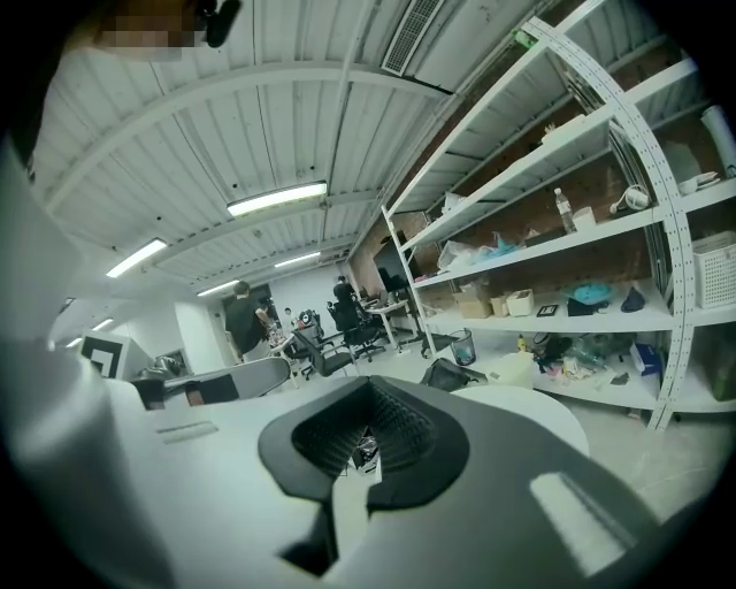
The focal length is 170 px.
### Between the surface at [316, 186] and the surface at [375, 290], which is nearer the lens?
Should be the surface at [316, 186].

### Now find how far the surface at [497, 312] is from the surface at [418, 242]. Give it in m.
Just about 0.90 m.

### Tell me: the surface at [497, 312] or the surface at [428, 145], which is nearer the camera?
The surface at [497, 312], I think.

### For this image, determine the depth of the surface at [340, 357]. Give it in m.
I'd say 1.90 m.

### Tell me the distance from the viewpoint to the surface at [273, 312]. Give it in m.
Maybe 4.07 m.

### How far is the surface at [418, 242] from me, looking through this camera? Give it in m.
It's about 1.56 m away.

